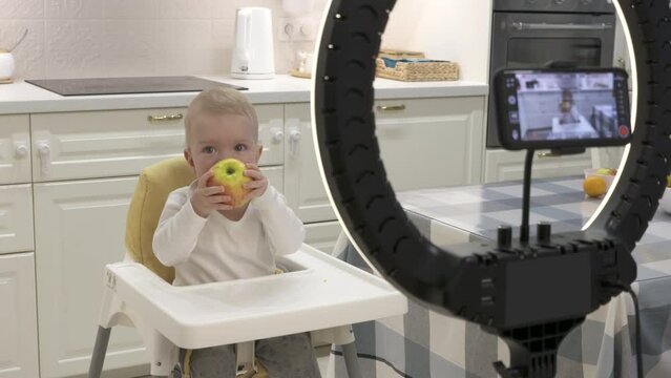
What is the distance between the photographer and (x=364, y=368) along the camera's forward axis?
1995mm

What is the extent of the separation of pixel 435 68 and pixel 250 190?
213 centimetres

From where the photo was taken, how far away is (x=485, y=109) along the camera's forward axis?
3.56m

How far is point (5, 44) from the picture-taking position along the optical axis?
132 inches

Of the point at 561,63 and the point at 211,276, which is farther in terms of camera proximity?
the point at 211,276

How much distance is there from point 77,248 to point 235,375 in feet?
4.55

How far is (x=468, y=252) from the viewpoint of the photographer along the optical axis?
27.5 inches

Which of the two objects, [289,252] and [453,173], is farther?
[453,173]

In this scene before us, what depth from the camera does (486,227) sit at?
178cm

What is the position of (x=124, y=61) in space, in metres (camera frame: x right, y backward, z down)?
(-0.77, -3.57, -0.46)

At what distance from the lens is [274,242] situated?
174cm

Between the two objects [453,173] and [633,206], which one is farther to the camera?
[453,173]

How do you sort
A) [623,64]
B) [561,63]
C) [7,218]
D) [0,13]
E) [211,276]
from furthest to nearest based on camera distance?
[623,64] > [0,13] > [7,218] > [211,276] > [561,63]

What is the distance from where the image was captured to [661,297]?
1478 mm

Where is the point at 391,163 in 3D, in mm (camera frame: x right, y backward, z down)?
(193, -3400, -89)

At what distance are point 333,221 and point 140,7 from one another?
41.8 inches

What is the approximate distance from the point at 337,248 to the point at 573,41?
81.1 inches

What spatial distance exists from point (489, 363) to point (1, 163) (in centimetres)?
166

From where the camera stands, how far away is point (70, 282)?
295 centimetres

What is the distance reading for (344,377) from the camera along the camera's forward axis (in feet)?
6.70

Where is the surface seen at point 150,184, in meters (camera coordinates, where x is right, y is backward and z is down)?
(-0.35, -1.84, -0.01)

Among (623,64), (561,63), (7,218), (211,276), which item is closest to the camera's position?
(561,63)

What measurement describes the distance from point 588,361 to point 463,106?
208cm
